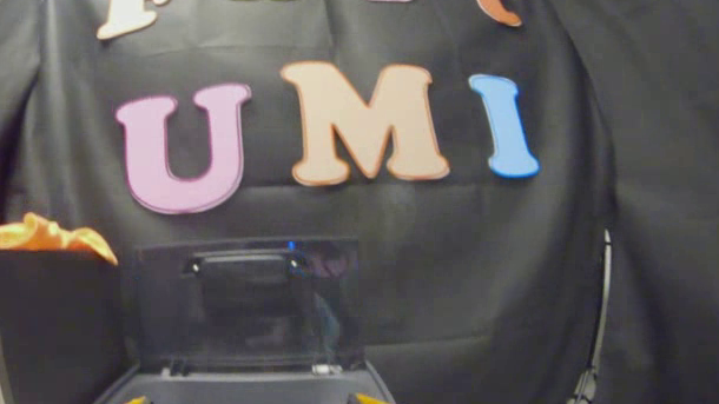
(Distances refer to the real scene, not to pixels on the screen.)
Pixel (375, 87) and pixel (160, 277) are 0.60 meters apart.
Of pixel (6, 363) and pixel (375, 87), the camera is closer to pixel (6, 363).
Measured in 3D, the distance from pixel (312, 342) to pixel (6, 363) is 0.42 meters.
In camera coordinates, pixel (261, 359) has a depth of 0.52 meters.
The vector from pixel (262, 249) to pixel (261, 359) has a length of 0.20 meters.
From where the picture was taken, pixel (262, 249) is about 0.54 meters away.
